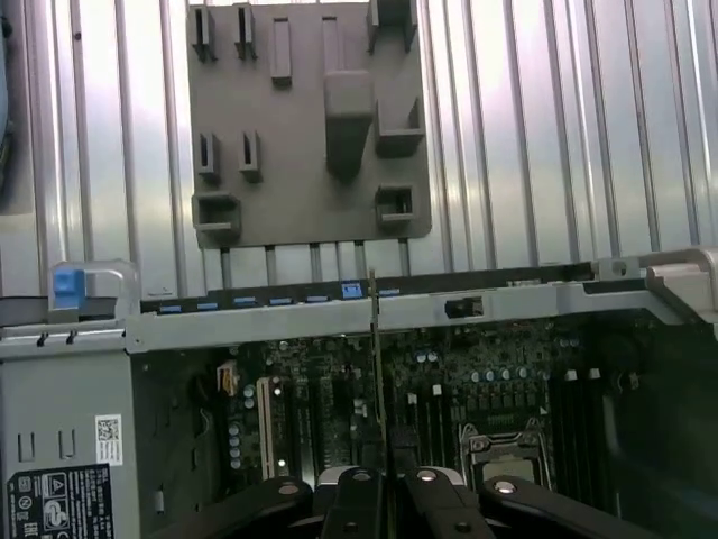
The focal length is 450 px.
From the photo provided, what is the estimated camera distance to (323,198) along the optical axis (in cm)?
39.4

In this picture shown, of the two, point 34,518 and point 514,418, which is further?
point 514,418

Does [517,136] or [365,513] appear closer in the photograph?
[365,513]

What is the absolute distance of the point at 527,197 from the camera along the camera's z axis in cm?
40.8

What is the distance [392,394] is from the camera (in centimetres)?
37.6

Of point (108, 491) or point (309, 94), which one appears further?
point (309, 94)

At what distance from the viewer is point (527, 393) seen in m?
0.380

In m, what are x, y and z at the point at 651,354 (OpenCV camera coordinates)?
(0.215, 0.057, 0.321)

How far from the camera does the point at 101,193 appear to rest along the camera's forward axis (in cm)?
39.0

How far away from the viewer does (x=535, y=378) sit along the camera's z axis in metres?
0.383

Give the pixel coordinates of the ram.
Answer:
[376, 372]

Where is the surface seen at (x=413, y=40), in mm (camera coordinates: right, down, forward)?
(51, -214, 403)

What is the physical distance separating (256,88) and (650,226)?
38.3 cm

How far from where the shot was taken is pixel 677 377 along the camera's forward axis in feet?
0.975

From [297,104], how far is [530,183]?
0.731 ft

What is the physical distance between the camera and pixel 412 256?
0.400 metres

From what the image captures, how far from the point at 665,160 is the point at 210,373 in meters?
0.453

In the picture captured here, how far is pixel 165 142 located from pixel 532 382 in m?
0.386
